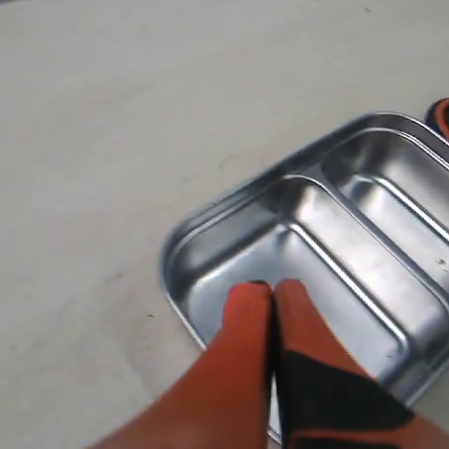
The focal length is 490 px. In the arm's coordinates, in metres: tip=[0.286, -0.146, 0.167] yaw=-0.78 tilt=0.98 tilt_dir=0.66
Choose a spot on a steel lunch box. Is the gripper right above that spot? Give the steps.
Steel lunch box: at (367, 230)
Going straight down, the gripper lands at: (202, 437)
Error right in the picture ≈ 0.090 m
Error up in the picture ≈ 0.115 m
Picture right, in the arm's axes = (cos(yaw), sin(yaw)) = (cos(-0.78), sin(-0.78)) = (0.711, -0.703)
Picture up, in the arm's axes = (-sin(yaw), cos(yaw)) = (0.703, 0.711)
Move = error right × picture right + error up × picture up = 0.090 × (0.711, -0.703) + 0.115 × (0.703, 0.711) = (0.145, 0.018) m
Target = tip + move = (0.286, -0.146) + (0.145, 0.018) = (0.431, -0.128) m
Length of the move = √(0.145² + 0.018²) = 0.146 m
Lined up (within 0.02 m)? 0.146 ≥ 0.02, so no
